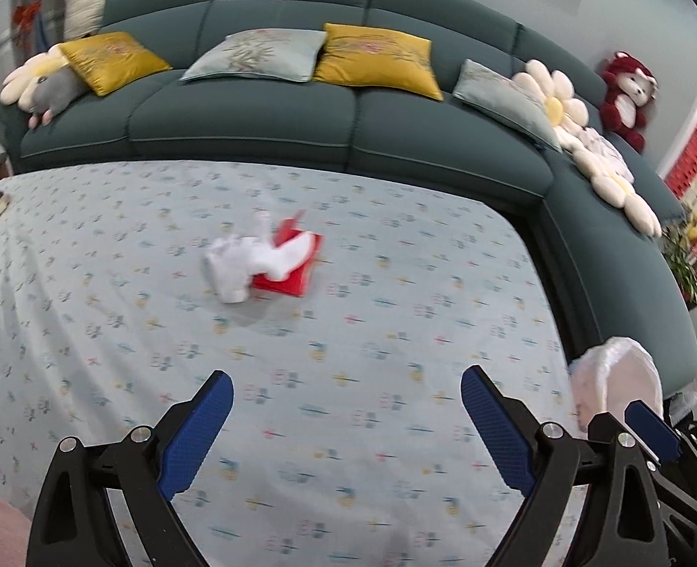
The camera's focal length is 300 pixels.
Query: Distance of the spot at pixel x=419, y=70 from the lens? Report lengths in cm. Just the number.
Result: 79.6
Query: which one is more distant the spot at pixel x=384, y=88 or the spot at pixel x=384, y=466
Result: spot at pixel x=384, y=88
Query: which is deeper the spot at pixel x=399, y=246 or the spot at pixel x=129, y=397
Result: spot at pixel x=399, y=246
Query: Check whether the distance from the camera to the spot at pixel x=332, y=192 exceeds 30 centimeters. Answer yes or no.
Result: Yes
Query: I'm checking: the spot at pixel x=383, y=216 further than 94 centimeters from the camera? Answer yes or no.
Result: No
